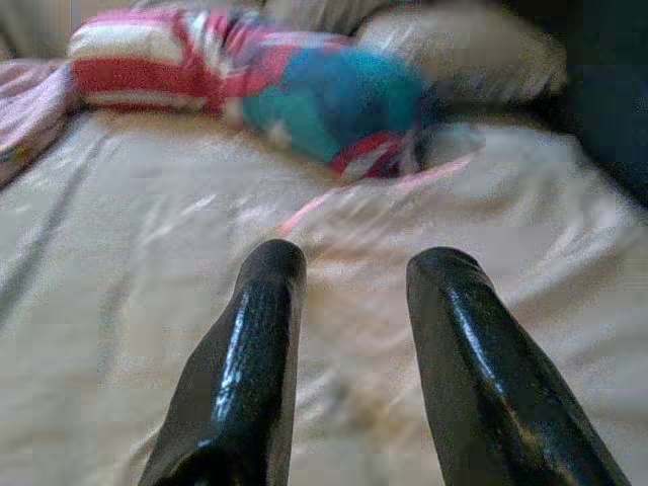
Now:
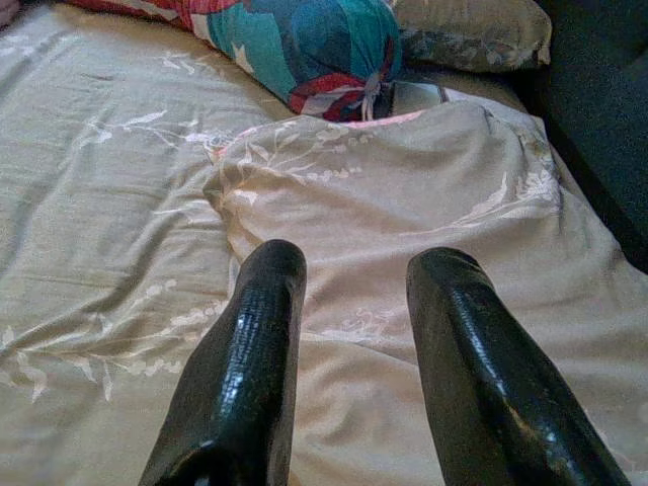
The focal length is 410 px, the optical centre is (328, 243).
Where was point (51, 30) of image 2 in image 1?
[96, 135]
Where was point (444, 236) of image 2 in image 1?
[531, 283]
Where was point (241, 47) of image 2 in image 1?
[280, 122]
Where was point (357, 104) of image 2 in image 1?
[398, 157]
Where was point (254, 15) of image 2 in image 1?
[290, 94]
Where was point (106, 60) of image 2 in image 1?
[151, 155]
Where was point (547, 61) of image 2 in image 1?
[564, 86]
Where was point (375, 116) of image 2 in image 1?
[414, 168]
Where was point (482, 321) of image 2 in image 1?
on the gripper
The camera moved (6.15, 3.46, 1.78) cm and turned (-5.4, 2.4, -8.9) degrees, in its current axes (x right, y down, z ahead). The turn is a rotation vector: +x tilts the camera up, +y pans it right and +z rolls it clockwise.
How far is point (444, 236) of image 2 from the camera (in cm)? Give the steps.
In image 1: (531, 283)
Lens distortion: small
Without the rotation = (531, 283) rotated by (5.4, -2.4, 8.9) degrees = (503, 273)
Shift in x = 503 - 444 = 59 px
Pixels from centre = 503 - 328 = 175 px
Depth = (focal length * move right - pixels from centre * move ahead) / shift = (410 * 6.15 - 175 * 1.78) / 59 = (2521.5 - 311.5) / 59 = 2210 / 59 = 37.5 cm
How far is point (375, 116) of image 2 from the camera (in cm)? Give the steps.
In image 1: (414, 168)
Lens distortion: small
Without the rotation = (414, 168) rotated by (5.4, -2.4, 8.9) degrees = (412, 141)
Shift in x = 412 - 375 = 37 px
Pixels from centre = 412 - 328 = 84 px
Depth = (focal length * move right - pixels from centre * move ahead) / shift = (410 * 6.15 - 84 * 1.78) / 37 = (2521.5 - 149.52) / 37 = 2371.98 / 37 = 64.1 cm
